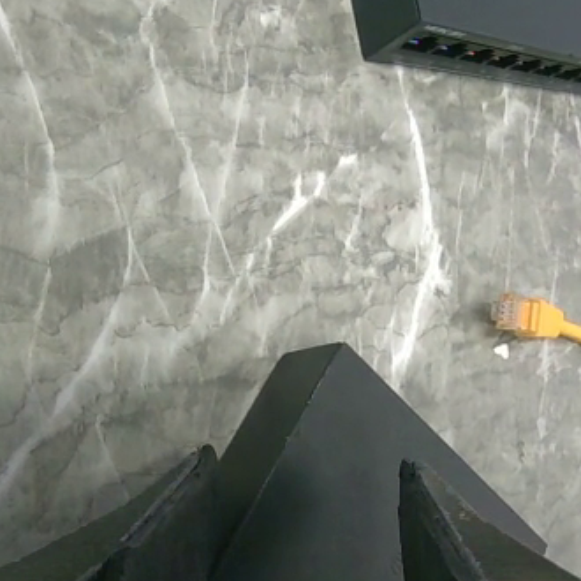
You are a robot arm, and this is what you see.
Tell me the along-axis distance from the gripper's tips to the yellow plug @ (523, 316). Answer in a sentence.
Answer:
To be level with the yellow plug @ (523, 316), the gripper must still advance 0.093 meters.
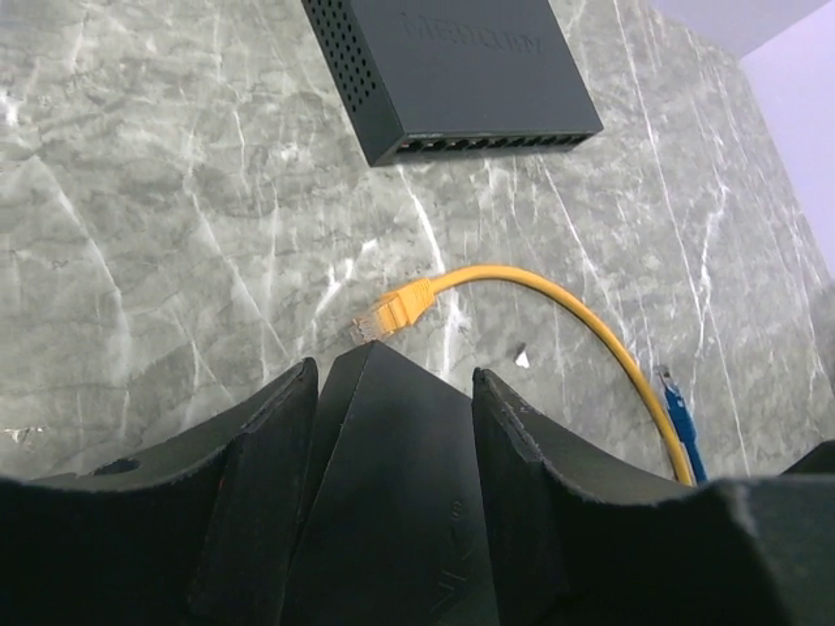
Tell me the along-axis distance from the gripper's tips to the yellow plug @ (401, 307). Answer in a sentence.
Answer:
To be level with the yellow plug @ (401, 307), the gripper must still advance 0.038 meters.
